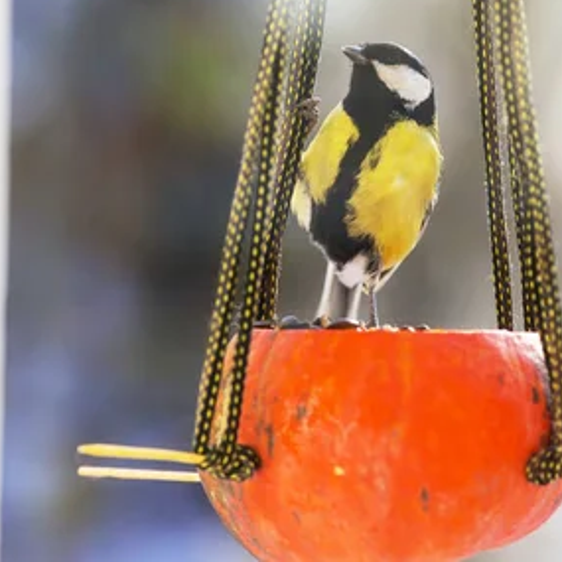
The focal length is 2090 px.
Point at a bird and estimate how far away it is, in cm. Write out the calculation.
Position in the image: (369, 176)
Opposite edges: (342, 318), (397, 44)
Size in the image = √((397 - 342)² + (318 - 44)²) = 279 px
Actual size ≈ 12.1 cm
Distance from the camera = focal length × actual size / size in the image = 2090 × 12.1 / 279 = 90.6 cm
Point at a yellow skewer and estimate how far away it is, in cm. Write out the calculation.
Position in the image: (140, 454)
Opposite edges: (79, 448), (202, 458)
Size in the image = √((202 - 79)² + (458 - 448)²) = 123 px
Actual size ≈ 4.6 cm
Distance from the camera = focal length × actual size / size in the image = 2090 × 4.6 / 123 = 78.2 cm
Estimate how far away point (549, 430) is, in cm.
82.4
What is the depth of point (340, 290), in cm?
93.7
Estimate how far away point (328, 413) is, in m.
0.80
